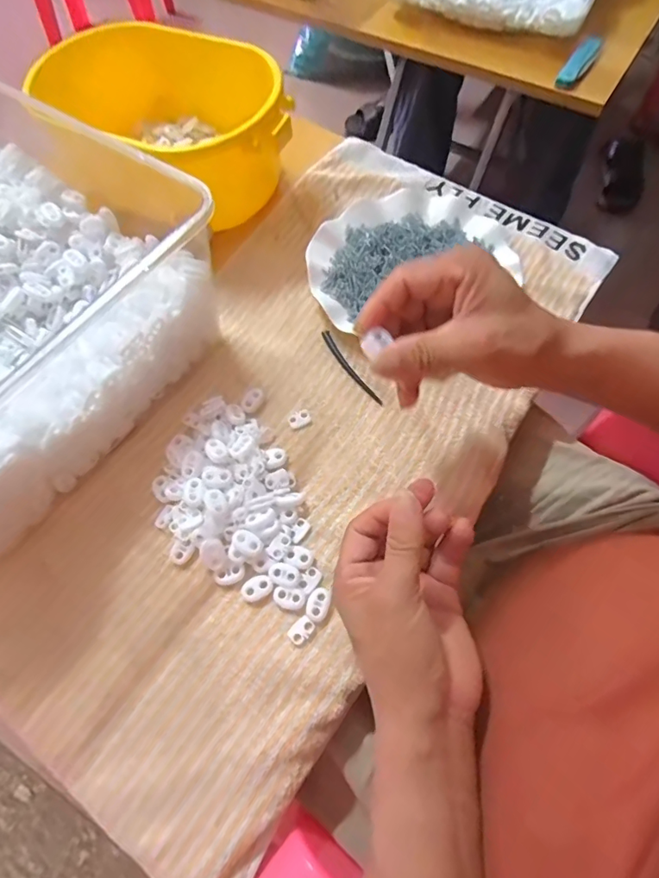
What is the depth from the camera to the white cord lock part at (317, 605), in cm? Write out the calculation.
Edge pixels: (323, 587), (314, 623)
True size across the view ≈ 2.5 cm
Size in pixels = sqrt((323 - 314)^2 + (623 - 587)^2) = 37 px
Focal length ≈ 480 px
Depth = focal length * true size / size in pixels = 480 * 2.5 / 37 = 32.4 cm
